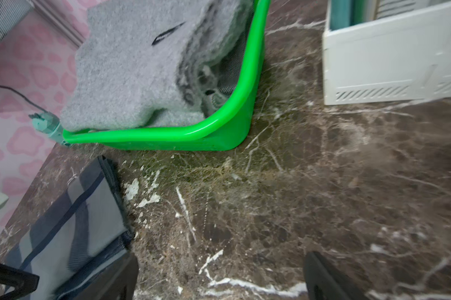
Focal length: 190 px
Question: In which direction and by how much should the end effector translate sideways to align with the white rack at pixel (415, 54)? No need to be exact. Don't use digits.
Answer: Right: seventeen centimetres

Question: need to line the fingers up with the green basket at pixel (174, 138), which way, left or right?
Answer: Left

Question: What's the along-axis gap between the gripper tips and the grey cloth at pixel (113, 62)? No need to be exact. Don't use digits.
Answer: Twenty-seven centimetres

